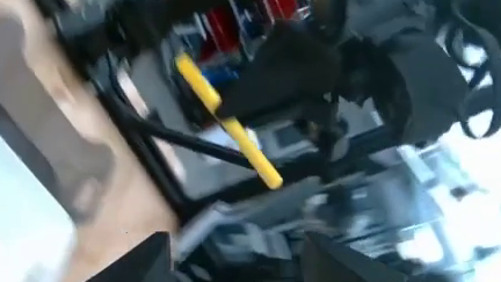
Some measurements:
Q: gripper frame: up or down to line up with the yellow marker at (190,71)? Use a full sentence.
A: To aim directly at the yellow marker at (190,71), the end effector must shift, in its own frame, up.
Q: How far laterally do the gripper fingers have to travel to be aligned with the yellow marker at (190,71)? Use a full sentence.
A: The lateral offset of the yellow marker at (190,71) from the gripper fingertips is 2.0 cm to the left.
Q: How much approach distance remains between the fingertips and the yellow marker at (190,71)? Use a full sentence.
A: The along-axis distance from the fingertips to the yellow marker at (190,71) works out to 17.1 cm.
